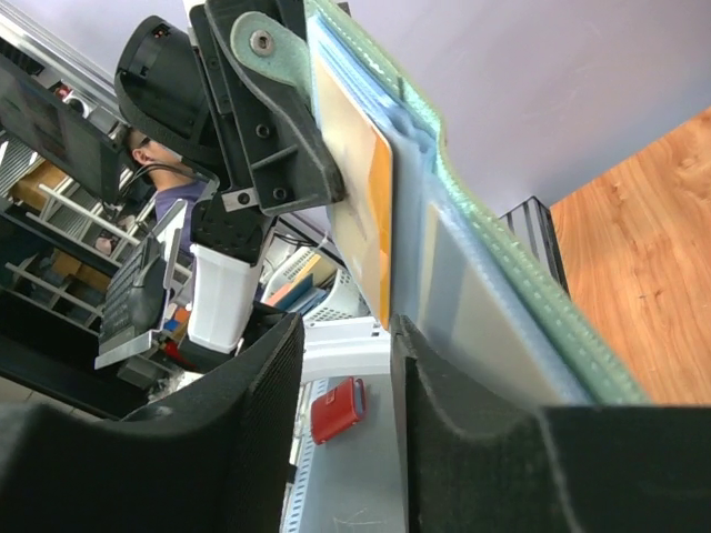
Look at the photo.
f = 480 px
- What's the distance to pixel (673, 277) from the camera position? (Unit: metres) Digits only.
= 0.455
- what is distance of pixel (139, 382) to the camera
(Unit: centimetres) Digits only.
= 424.8
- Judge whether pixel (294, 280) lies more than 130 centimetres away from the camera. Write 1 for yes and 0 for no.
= 0
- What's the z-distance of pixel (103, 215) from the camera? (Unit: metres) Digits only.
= 3.931
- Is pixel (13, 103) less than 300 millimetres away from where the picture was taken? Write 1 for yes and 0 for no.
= 0
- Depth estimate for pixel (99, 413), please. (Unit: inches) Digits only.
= 146.5
